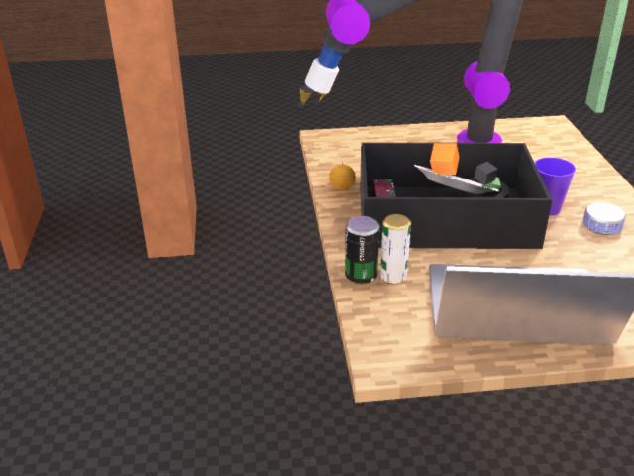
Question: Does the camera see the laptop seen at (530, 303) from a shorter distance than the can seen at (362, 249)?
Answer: yes

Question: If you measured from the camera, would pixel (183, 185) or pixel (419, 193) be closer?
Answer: Pixel (419, 193) is closer.

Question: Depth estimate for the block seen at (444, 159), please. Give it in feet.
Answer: Close to 5.3 ft.

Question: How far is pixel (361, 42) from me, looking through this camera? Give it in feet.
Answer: That's 15.9 ft.

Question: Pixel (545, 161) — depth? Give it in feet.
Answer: It's roughly 5.4 ft from the lens.

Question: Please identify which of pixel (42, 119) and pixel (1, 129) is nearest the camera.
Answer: Pixel (1, 129) is the nearer one.

